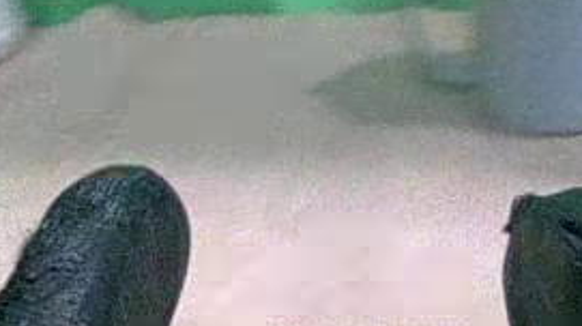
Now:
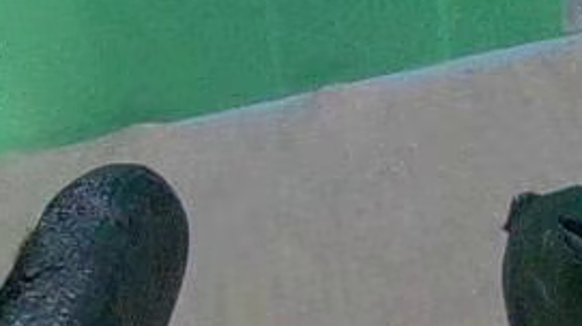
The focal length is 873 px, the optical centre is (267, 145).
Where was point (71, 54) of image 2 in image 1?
out of view
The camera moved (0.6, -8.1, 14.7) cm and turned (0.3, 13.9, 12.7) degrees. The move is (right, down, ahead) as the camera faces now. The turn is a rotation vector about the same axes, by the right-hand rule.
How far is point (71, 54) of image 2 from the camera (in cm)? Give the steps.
Match in image 1: out of view, so can't triangulate
Estimated depth: about 39.9 cm
